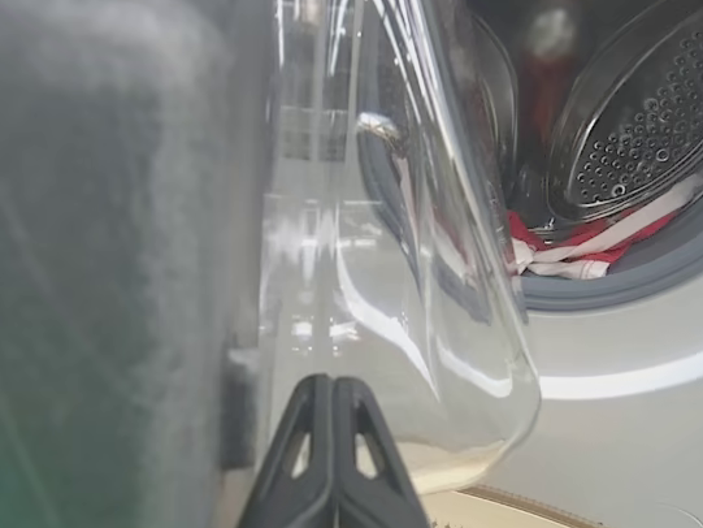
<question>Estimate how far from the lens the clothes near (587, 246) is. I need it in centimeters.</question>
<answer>Its depth is about 49.0 centimeters.</answer>
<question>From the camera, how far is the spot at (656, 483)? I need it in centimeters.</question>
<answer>Roughly 51.6 centimeters from the viewpoint.</answer>
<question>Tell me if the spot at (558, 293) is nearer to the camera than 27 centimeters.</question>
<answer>no</answer>
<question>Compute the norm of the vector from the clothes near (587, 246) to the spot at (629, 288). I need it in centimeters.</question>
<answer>roughly 4.4 centimeters</answer>
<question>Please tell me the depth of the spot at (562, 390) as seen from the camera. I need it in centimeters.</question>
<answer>50.0 centimeters or so.</answer>
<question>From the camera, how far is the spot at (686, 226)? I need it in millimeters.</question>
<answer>Maybe 449 millimeters.</answer>
